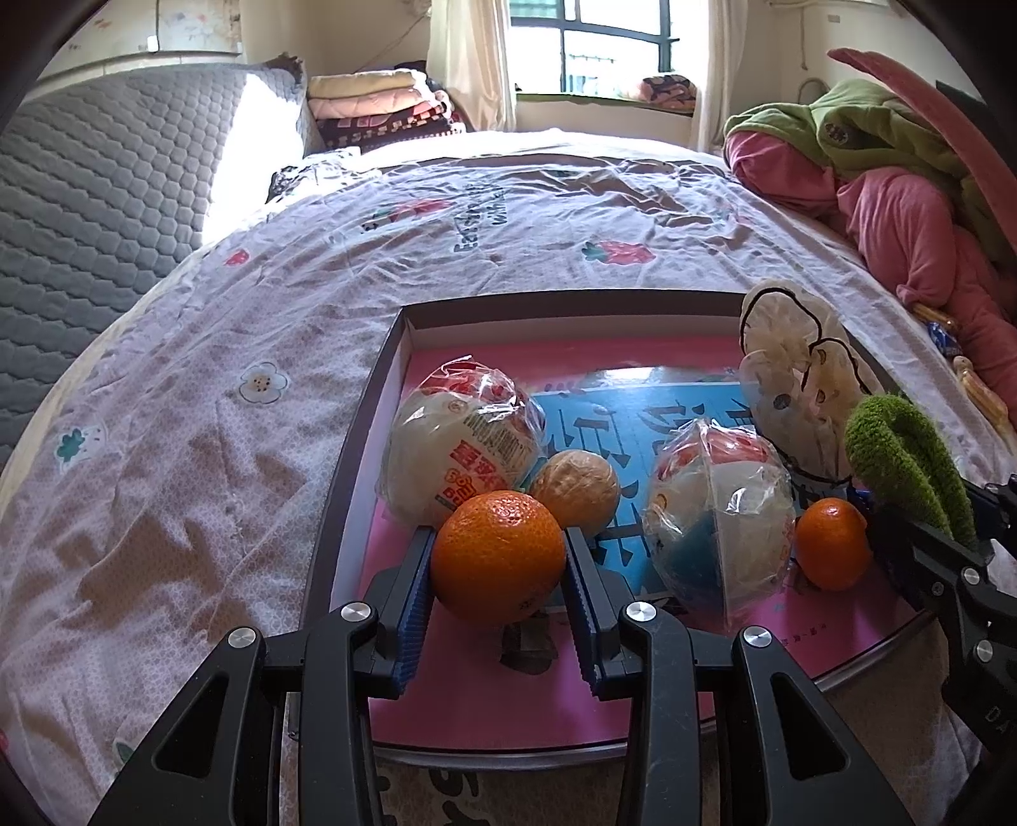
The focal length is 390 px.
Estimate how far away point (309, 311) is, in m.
0.265
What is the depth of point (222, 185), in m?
0.640
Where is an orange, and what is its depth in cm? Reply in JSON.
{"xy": [499, 551], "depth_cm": 9.4}
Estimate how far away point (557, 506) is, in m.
0.127
